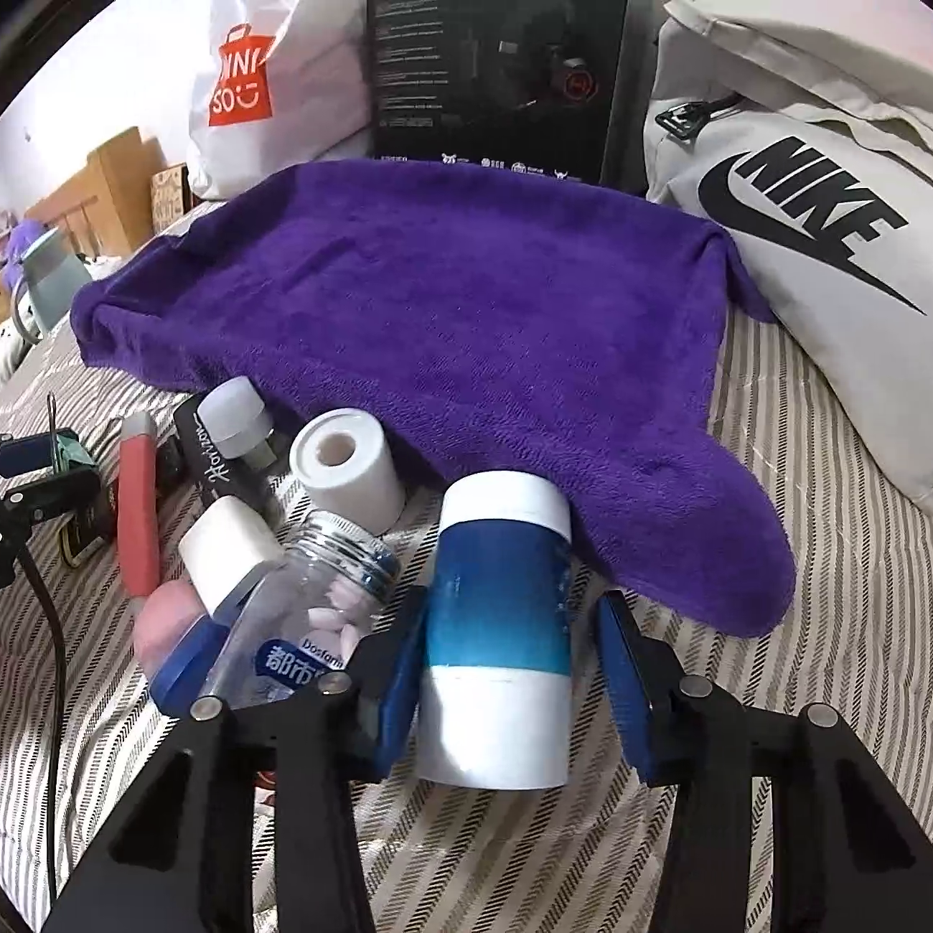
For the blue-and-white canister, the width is 3.3 centimeters.
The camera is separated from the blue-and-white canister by 8.8 centimeters.
